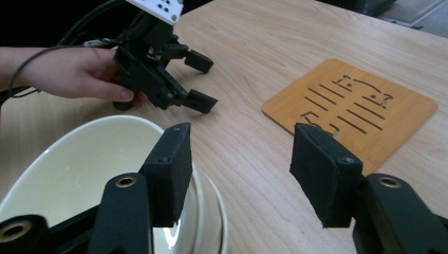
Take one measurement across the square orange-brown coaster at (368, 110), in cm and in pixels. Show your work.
Real size ≈ 13.7 cm
Edges: (297, 80), (404, 140)
Apparent size = sqrt((404 - 297)^2 + (140 - 80)^2) = 123 px
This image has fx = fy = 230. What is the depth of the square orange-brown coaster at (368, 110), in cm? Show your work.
Depth = focal length * real size / apparent size = 230 * 13.7 / 123 = 25.6 cm
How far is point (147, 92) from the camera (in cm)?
26.3
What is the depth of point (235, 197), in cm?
22.7
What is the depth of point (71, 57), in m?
0.27
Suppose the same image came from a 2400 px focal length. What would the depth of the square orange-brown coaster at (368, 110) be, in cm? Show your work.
Depth = focal length * real size / apparent size = 2400 * 13.7 / 123 = 267.3 cm
